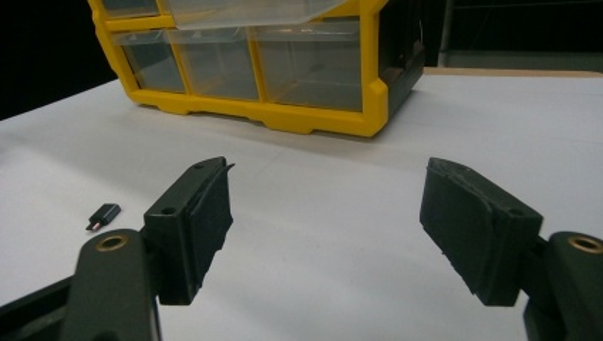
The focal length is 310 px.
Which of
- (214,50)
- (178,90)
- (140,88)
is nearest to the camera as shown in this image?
(214,50)

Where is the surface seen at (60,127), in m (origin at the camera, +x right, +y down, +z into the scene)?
(-0.342, -0.061, 0.437)

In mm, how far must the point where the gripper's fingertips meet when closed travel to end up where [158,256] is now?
60

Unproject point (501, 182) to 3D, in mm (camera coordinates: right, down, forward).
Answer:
(146, 9, 223)

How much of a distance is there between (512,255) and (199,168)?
86mm

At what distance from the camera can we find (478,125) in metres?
0.292

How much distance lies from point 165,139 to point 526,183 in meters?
0.350

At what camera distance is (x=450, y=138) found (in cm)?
28.0

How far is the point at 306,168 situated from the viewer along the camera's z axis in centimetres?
27.0

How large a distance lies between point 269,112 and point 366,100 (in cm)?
11.0

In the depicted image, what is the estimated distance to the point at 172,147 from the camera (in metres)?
0.339

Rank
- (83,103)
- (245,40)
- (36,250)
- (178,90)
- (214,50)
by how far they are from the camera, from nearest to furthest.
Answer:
(36,250)
(245,40)
(214,50)
(178,90)
(83,103)

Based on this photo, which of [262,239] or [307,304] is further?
[262,239]

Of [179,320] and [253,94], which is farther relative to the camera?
[253,94]

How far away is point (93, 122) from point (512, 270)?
20.04 inches

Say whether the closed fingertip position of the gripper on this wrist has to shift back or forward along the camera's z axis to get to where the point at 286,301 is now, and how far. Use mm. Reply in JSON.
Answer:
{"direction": "forward", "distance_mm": 53}

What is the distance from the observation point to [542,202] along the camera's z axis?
202mm

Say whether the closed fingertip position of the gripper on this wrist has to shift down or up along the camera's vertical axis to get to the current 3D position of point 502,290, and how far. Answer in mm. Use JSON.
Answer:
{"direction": "down", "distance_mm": 23}

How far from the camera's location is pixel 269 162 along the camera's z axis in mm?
286

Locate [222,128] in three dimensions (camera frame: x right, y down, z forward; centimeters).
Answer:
(-9.2, -4.9, 36.3)

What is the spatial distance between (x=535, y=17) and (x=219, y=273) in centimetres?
180.4

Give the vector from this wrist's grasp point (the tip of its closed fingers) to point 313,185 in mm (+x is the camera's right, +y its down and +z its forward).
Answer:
(1, 6, 136)

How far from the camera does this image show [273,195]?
24.4 centimetres

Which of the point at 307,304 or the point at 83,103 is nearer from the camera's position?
the point at 307,304

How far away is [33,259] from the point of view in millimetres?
216

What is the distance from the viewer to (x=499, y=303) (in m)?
0.075

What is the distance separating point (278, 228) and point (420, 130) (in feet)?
0.577
